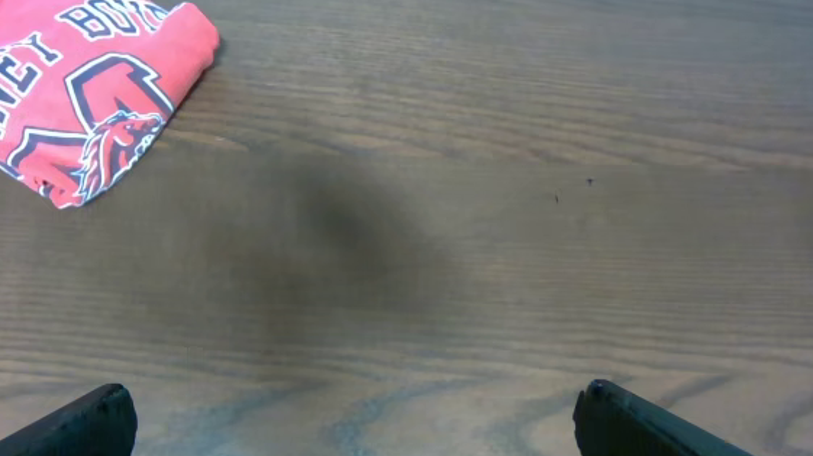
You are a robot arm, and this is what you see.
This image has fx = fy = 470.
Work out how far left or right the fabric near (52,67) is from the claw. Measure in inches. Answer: left: 8.5in
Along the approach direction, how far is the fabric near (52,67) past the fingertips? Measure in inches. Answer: 11.1in
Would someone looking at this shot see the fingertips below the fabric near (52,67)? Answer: yes
